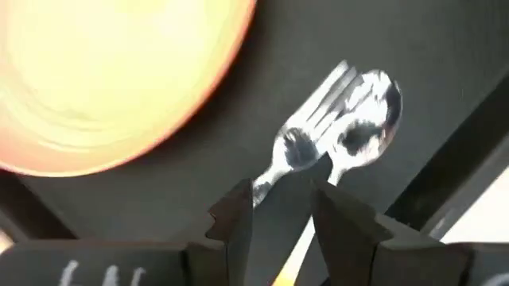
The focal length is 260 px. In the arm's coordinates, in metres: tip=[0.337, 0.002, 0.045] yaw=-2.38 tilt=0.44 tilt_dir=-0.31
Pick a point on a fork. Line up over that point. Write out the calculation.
Fork: at (306, 135)
Spot straight below the gripper: (291, 176)
Gap right in the picture ≈ 0.010 m
Gap up in the picture ≈ 0.025 m
Picture right, in the arm's axes = (cos(yaw), sin(yaw)) = (cos(-2.38), sin(-2.38)) = (-0.724, -0.690)
Picture up, in the arm's axes = (-sin(yaw), cos(yaw)) = (0.690, -0.724)
Move = gap right × picture right + gap up × picture up = 0.010 × (-0.724, -0.690) + 0.025 × (0.690, -0.724) = (0.010, -0.025) m
Target = tip + move = (0.337, 0.002) + (0.010, -0.025) = (0.347, -0.023) m
Length of the move = √(0.010² + (-0.025)²) = 0.027 m
Lined up before moving (within 0.02 m)? 0.027 ≥ 0.02, so no
